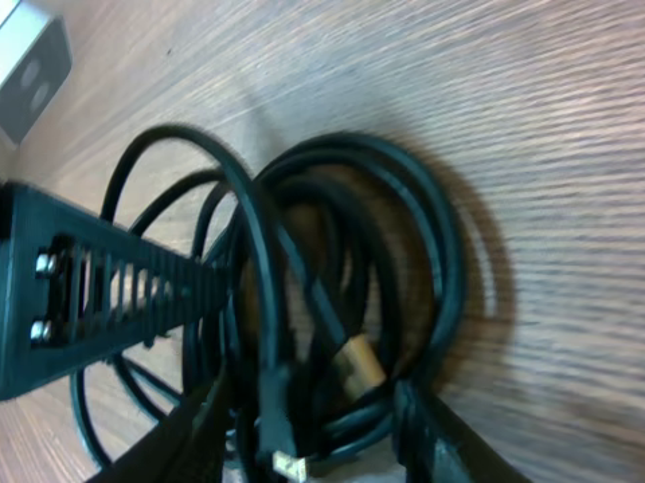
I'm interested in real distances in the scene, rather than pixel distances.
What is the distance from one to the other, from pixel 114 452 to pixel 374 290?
8.60 inches

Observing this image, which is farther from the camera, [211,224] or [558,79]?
[211,224]

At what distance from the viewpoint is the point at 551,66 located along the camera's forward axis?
118 millimetres

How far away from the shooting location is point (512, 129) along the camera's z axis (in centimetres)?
12.3

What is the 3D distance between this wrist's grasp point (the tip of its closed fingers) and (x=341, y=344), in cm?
2.2

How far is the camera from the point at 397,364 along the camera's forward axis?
0.130 meters

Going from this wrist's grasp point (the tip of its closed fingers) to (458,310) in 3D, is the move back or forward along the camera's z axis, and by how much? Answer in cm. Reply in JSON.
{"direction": "forward", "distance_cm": 2.4}

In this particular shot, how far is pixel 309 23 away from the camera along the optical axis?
197 millimetres

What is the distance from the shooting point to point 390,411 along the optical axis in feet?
0.369

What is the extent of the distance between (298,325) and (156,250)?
0.194ft

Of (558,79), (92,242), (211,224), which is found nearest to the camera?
(558,79)

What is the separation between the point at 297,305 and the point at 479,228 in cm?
7.4

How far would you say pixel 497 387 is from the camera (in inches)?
4.50

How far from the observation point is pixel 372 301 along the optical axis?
0.143 m

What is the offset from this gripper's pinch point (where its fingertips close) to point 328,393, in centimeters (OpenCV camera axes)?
(0.3, 0.8, 2.7)

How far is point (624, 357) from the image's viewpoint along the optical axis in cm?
9.6

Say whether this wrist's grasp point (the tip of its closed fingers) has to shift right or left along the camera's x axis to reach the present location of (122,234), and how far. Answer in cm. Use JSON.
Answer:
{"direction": "left", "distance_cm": 6.8}

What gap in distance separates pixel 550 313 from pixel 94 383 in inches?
11.82

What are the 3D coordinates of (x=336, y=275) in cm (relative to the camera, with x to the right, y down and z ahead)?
(0.5, 1.1, 14.6)

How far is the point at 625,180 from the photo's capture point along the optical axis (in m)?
0.102

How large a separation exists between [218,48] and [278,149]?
102mm

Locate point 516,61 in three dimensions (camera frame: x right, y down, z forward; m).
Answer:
(0.056, -0.052, 0.125)

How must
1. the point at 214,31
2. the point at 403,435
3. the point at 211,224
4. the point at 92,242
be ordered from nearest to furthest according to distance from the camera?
the point at 403,435
the point at 92,242
the point at 211,224
the point at 214,31

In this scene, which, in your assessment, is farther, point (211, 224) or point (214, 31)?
point (214, 31)

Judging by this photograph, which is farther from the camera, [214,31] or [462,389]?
[214,31]

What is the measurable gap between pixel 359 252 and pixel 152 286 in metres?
0.077

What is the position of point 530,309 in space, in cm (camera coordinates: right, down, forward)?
(5.3, 1.7, 11.2)
